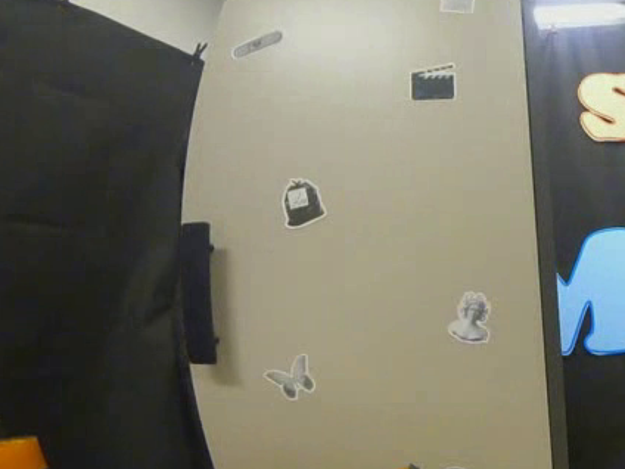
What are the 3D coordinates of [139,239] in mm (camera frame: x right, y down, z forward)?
(-522, 9, 1322)

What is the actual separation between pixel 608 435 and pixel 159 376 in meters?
1.077

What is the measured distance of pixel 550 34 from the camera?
109.7cm

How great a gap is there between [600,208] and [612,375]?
0.413 m

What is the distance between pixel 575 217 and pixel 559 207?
47 millimetres

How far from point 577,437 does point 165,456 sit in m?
1.013

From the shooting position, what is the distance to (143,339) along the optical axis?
1.201 m

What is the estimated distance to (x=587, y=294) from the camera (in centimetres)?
82.6

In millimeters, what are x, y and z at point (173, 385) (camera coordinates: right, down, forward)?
(-395, 407, 1137)

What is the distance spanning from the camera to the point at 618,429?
0.710 m

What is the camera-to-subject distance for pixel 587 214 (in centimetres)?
87.7

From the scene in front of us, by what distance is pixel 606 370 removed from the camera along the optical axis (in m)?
0.759

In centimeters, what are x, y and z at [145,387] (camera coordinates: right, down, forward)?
(-48.8, 41.9, 115.5)

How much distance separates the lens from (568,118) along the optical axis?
0.978 metres

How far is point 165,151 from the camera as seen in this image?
1.408 metres

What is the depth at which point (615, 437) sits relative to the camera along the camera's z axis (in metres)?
0.709
